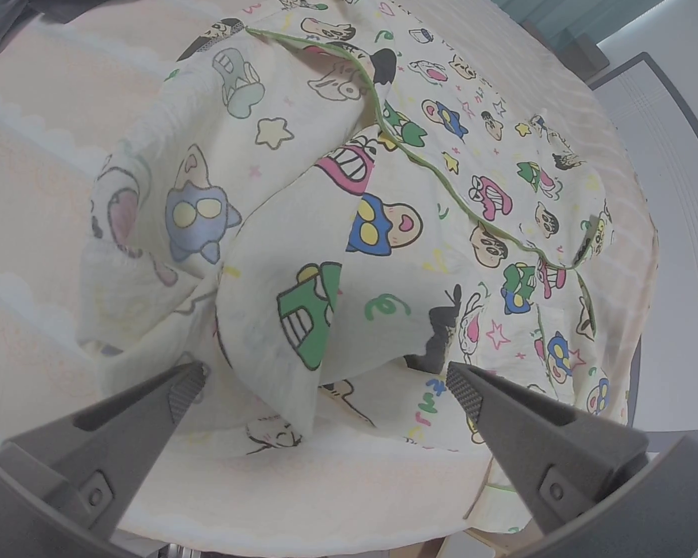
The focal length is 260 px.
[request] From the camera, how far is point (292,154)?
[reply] 13 centimeters
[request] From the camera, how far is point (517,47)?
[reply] 48 centimeters
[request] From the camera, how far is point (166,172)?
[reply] 9 centimeters
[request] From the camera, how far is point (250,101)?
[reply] 12 centimeters
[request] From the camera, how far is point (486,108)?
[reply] 26 centimeters
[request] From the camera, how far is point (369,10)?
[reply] 14 centimeters
